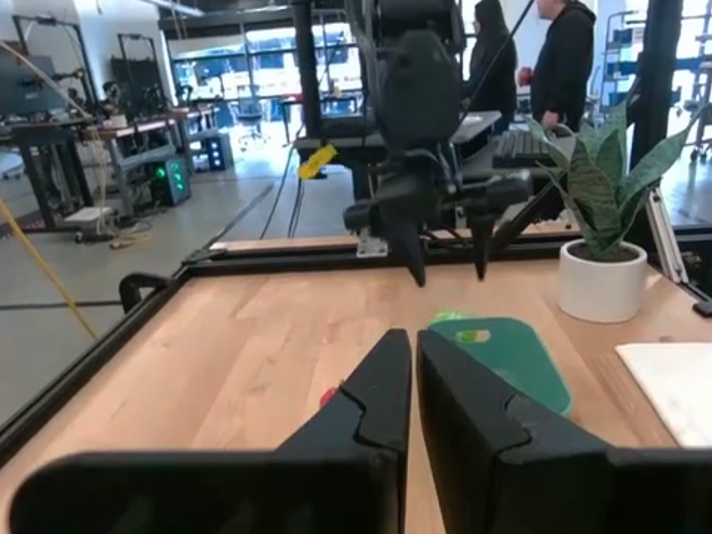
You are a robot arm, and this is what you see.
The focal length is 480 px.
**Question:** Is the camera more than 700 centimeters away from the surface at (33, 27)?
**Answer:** no

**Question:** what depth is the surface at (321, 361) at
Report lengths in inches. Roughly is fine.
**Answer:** 21 inches

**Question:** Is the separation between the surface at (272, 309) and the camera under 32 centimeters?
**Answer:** no

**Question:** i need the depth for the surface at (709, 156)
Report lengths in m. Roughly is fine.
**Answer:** 4.26 meters

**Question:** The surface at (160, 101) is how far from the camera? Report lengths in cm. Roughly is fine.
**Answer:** 489 centimeters

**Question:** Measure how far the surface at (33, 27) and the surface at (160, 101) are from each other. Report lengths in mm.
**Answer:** 1146 millimeters

